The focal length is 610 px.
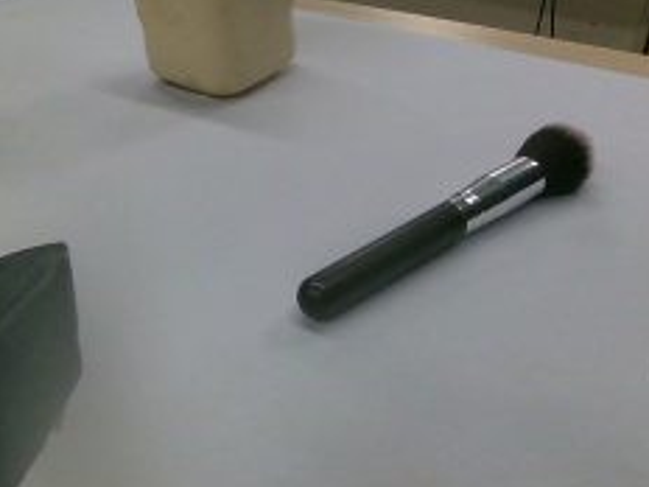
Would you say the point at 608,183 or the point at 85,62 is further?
the point at 85,62

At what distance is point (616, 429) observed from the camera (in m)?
0.19

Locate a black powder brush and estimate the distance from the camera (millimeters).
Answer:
[446,225], 251 millimeters

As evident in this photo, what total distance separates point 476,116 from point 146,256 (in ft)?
0.68

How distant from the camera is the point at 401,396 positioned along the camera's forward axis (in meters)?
0.20

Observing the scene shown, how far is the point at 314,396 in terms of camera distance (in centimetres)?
20.2

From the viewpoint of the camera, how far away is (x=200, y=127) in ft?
1.16

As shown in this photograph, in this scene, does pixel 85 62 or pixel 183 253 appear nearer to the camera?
pixel 183 253

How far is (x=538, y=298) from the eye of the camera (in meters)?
0.23

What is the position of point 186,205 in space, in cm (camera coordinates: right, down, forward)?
(-6.6, -1.8, 29.0)

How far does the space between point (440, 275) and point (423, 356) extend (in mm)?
44

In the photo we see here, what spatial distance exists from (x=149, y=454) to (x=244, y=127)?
21.1 centimetres

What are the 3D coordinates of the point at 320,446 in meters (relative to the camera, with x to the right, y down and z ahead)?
(-0.001, 0.062, 0.187)

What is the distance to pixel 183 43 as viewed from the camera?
0.36 meters

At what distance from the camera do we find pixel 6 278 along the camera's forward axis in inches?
2.92

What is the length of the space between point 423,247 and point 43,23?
1.421ft

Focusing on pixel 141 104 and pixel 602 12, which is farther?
pixel 602 12

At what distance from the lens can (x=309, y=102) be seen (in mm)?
375
